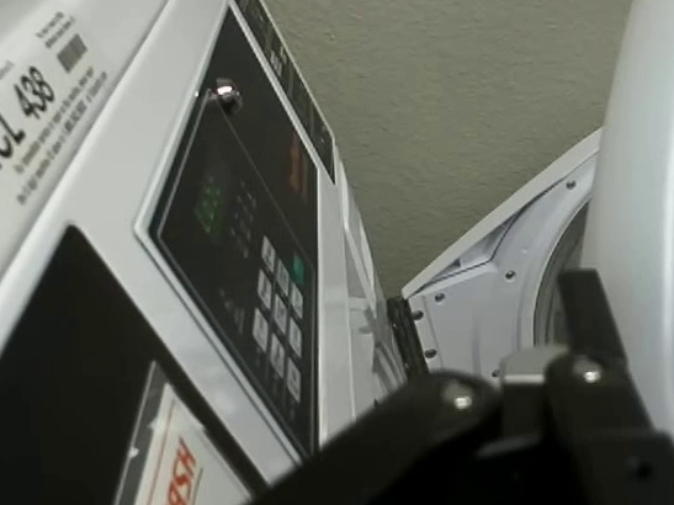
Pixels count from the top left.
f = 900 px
The point at column 235, row 99 is how far from the camera? About 18.9 inches.
Can you tell if the point at column 353, row 90 is more than 20 inches away from the camera? yes
I want to know how far the point at column 435, row 12 is from the camera. Roughly 32.8 inches.
what is distance of the point at column 465, row 1 to the camera About 32.7 inches.
The point at column 471, row 60 is how far from the camera? 33.7 inches.
Is the point at column 404, row 446 less than 1.9 inches from the camera? no
Let me know the depth of the point at column 627, row 425. It's roughly 4.3 inches from the lens.
If you measured straight from the point at column 471, row 60 to the point at column 435, row 12 with a ruler, what would you get? It's about 2.3 inches.
